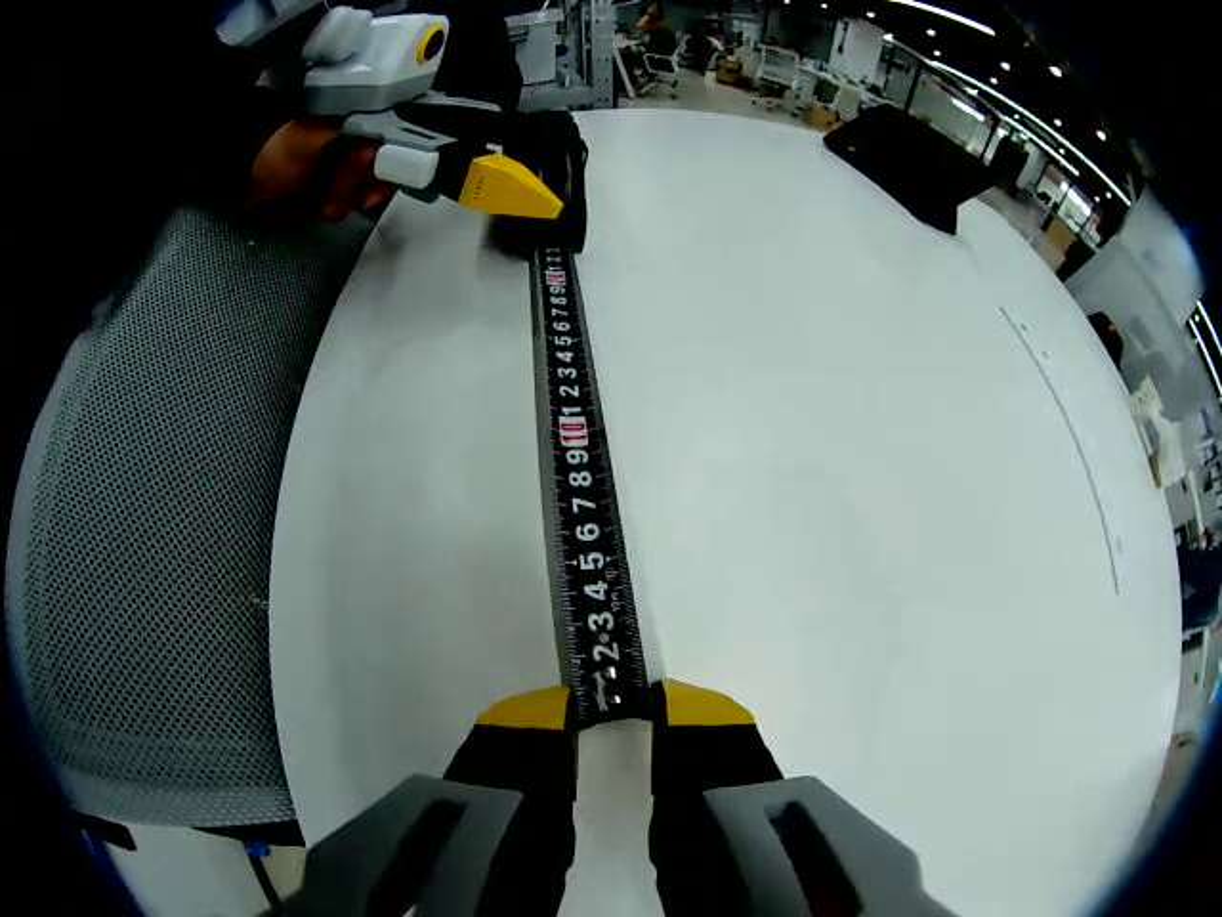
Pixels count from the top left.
[request] How far does the tape measure lie from the point of view of this shot? Tell me briefly.
[reply] Depth: 11.9 cm.
[request] Does the tape measure measure wider than 4.8 cm across?
[reply] No.
